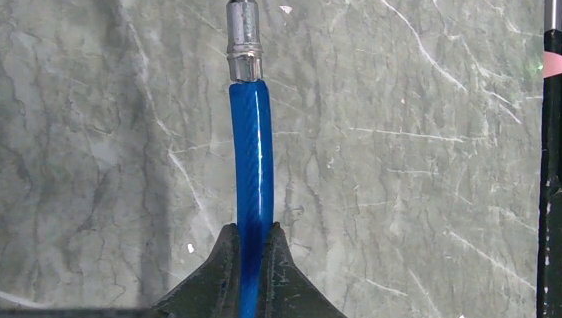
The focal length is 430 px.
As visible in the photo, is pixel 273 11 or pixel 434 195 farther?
pixel 434 195

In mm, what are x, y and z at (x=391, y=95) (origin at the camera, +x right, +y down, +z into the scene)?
(66, -38, 261)

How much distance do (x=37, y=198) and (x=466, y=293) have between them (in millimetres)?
251

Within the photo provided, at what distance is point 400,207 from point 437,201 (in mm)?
30

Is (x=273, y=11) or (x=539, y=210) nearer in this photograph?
(x=273, y=11)

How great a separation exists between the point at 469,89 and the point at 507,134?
0.046m

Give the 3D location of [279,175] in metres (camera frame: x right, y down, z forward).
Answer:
(-0.001, 0.009, 0.225)

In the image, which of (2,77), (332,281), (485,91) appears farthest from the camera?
(485,91)

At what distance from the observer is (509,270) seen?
29.2 cm

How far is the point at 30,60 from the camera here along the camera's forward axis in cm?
18.2

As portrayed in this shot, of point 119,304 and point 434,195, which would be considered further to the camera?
point 434,195

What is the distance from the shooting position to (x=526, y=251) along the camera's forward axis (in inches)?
11.85

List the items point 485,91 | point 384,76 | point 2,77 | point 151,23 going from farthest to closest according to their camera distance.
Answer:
point 485,91
point 384,76
point 151,23
point 2,77

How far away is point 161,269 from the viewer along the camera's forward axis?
19.5 cm

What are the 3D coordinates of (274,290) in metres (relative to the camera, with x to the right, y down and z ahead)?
(-0.001, 0.027, 0.087)

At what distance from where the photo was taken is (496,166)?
295 mm

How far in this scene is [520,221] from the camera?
0.987 ft

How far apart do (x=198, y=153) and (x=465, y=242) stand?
0.182 m

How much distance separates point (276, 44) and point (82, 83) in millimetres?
98

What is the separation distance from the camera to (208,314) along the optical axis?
7.4cm

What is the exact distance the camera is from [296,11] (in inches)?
9.40

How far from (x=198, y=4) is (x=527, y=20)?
0.248 m

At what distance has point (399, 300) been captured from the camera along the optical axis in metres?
0.251
